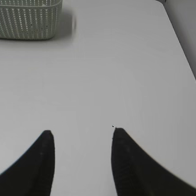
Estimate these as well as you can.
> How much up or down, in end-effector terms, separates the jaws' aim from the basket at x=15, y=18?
Up 38 mm.
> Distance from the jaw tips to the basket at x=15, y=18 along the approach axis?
Around 389 mm.
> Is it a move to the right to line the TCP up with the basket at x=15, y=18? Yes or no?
No.
